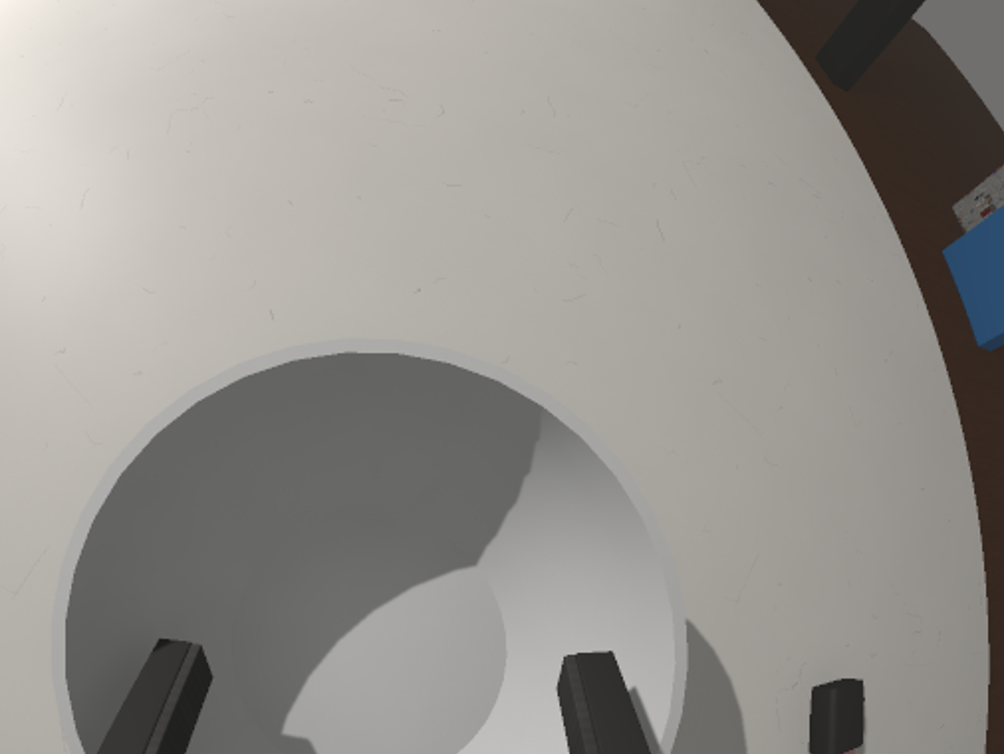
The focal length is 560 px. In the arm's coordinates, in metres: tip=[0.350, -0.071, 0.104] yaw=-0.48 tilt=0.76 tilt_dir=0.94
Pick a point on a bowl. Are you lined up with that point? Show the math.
Bowl: pixel (370, 633)
Where the gripper would land if lowered vertically: (374, 662)
Gap right in the image ≈ -0.001 m
Gap up in the image ≈ 0.006 m
Image right, in the arm's axes = (cos(yaw), sin(yaw)) = (cos(-0.48), sin(-0.48)) = (0.887, -0.462)
Image up, in the arm's axes = (-sin(yaw), cos(yaw)) = (0.462, 0.887)
Move = gap right × image right + gap up × image up = -0.001 × (0.887, -0.462) + 0.006 × (0.462, 0.887) = (0.002, 0.006) m
Target = tip + move = (0.350, -0.071) + (0.002, 0.006) = (0.352, -0.065) m
Length of the move = √(0.002² + 0.006²) = 0.006 m
Lined up (within 0.02 m)? 0.006 < 0.02, so yes
